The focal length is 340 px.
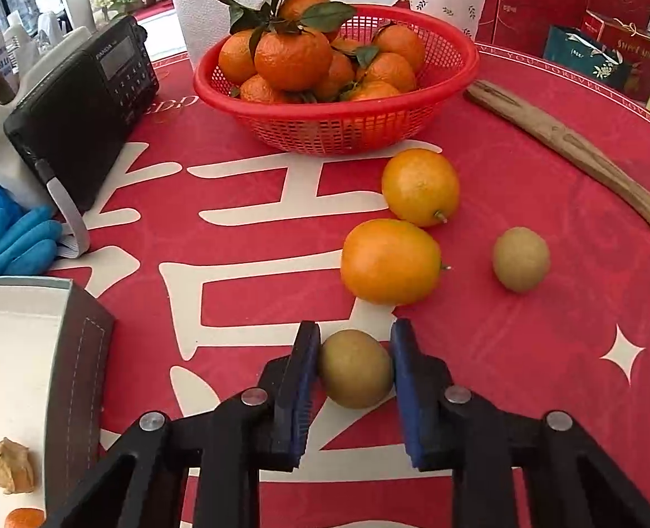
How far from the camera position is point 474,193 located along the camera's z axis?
160 millimetres

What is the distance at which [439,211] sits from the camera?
134mm

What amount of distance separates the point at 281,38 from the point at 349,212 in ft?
0.310

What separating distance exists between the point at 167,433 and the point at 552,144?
0.234 meters

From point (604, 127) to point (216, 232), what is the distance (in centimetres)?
28.7

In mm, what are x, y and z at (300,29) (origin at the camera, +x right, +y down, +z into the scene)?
(-14, -113, 138)

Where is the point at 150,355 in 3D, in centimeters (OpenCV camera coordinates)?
(-7.7, 4.0, 13.3)

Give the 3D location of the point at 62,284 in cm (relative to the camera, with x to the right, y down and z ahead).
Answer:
(-11.5, 1.0, 11.7)

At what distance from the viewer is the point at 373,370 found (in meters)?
0.102

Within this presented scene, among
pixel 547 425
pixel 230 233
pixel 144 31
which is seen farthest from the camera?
pixel 144 31

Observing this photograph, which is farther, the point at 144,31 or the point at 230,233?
the point at 144,31

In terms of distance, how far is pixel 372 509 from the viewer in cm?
9.4

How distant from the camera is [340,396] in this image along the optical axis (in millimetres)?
104

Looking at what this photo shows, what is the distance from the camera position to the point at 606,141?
176 millimetres

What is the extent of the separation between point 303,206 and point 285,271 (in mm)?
37

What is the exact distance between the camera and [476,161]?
0.172m

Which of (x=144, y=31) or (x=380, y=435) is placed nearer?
(x=380, y=435)

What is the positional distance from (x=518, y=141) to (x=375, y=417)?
0.592 feet

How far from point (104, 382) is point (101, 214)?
0.364 feet

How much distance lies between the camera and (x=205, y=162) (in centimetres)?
19.6

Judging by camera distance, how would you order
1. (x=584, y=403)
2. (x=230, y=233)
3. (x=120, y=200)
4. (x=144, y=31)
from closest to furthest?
(x=584, y=403)
(x=230, y=233)
(x=120, y=200)
(x=144, y=31)

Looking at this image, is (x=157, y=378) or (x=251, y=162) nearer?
(x=157, y=378)

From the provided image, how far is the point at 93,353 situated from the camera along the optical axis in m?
0.122
